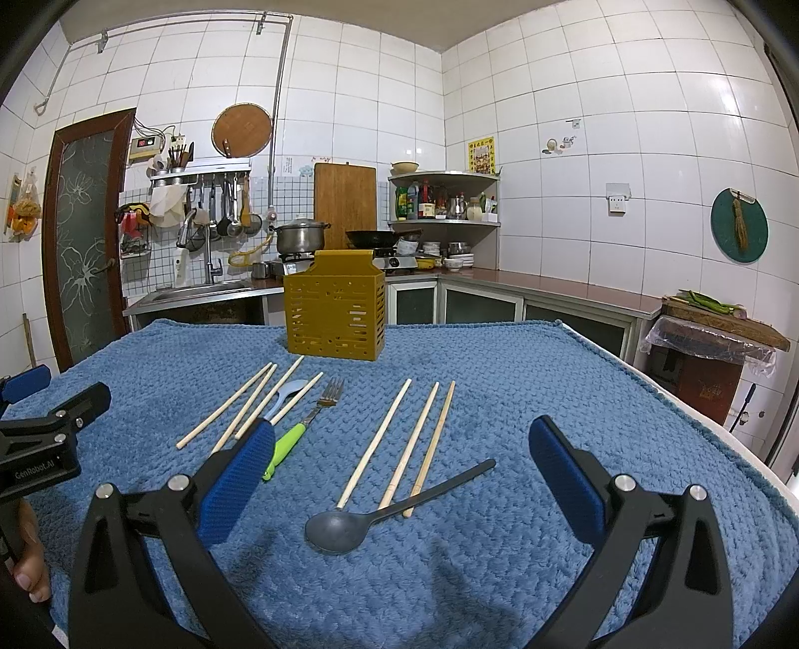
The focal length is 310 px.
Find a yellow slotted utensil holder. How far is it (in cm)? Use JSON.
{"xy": [335, 314], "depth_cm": 45.9}
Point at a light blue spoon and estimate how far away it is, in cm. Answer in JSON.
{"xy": [285, 394], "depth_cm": 34.1}
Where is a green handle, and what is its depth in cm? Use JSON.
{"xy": [305, 424], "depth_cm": 29.2}
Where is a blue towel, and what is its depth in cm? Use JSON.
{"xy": [525, 379], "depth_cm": 40.1}
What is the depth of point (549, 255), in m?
1.630
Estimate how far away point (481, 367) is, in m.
0.443
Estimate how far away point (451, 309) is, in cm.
160.3
